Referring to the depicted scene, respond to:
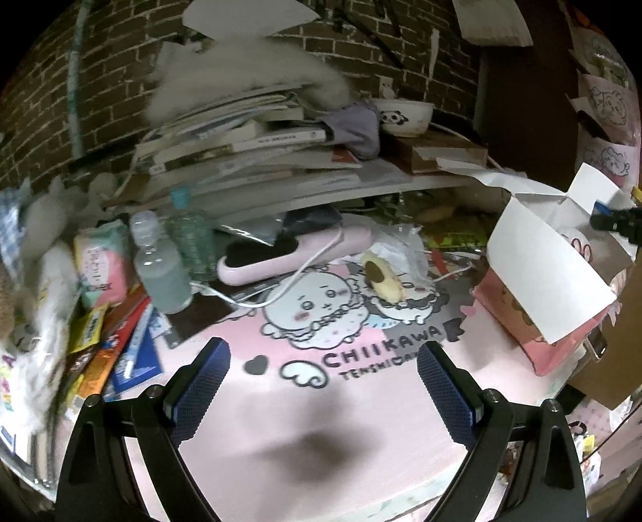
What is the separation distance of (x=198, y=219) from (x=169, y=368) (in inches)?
5.99

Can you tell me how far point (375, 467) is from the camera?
0.132m

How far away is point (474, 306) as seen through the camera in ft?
0.839

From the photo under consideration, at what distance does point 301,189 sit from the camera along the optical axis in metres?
0.284

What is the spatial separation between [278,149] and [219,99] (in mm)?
141

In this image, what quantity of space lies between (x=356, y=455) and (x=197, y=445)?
11.8 centimetres

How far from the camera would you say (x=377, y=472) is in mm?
129

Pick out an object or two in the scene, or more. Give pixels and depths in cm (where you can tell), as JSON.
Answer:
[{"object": "panda-printed bowl", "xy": [405, 115], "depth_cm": 29.8}, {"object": "open cardboard box", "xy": [550, 265]}, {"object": "white cable", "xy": [289, 285]}, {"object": "pastel tissue pack", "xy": [104, 265]}, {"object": "pink cartoon-printed mat", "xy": [361, 402], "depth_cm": 17.4}]

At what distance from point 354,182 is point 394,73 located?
494 millimetres

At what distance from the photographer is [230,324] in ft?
0.748

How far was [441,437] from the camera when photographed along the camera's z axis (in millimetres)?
145

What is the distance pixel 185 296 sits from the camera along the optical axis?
0.231 metres

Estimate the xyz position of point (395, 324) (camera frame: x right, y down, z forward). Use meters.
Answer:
(0.075, 0.051, 0.236)

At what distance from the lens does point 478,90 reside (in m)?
0.528

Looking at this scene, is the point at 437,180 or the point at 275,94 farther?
the point at 437,180

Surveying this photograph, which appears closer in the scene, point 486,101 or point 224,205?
point 224,205

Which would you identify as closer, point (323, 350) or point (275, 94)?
point (323, 350)

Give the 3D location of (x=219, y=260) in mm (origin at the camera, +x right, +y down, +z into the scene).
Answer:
(-114, -15, 262)
